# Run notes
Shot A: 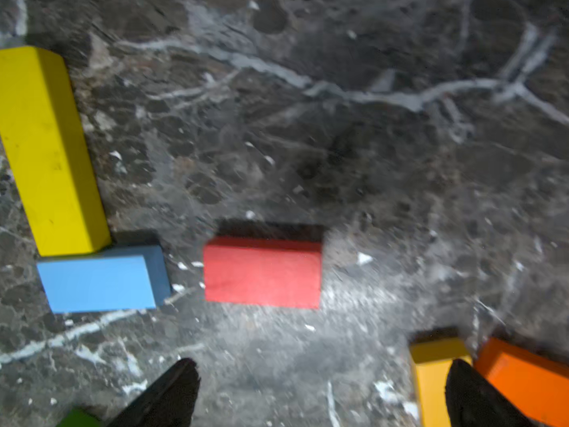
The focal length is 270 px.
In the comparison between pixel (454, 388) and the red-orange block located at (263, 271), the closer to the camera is pixel (454, 388).
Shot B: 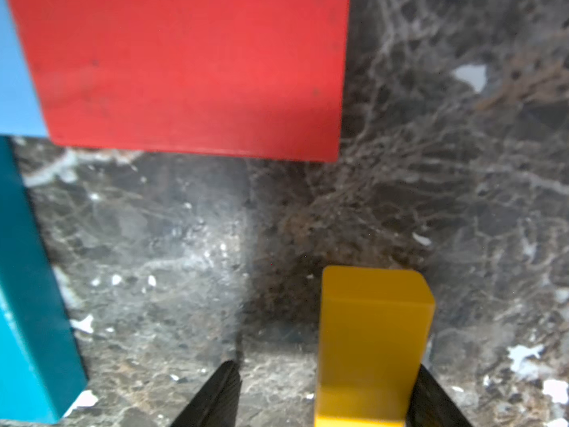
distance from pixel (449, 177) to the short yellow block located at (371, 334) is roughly 0.043 m
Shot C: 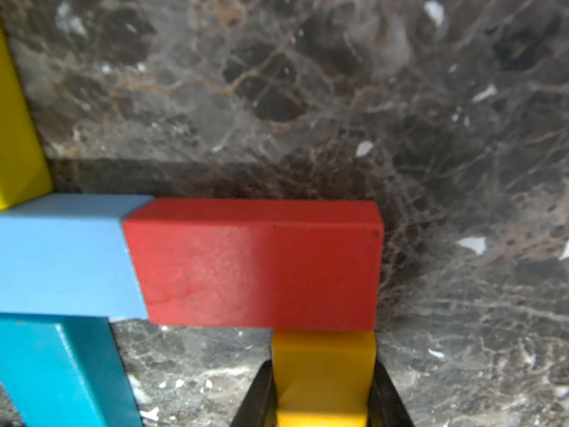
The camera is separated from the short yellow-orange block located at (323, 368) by 0.076 m.
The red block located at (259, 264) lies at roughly 0.065 m from the camera.
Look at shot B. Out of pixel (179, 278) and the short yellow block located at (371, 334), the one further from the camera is pixel (179, 278).
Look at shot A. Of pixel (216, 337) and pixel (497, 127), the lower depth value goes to pixel (497, 127).
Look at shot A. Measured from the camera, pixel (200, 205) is 0.152 m away.
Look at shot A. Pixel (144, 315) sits 0.174 m from the camera.
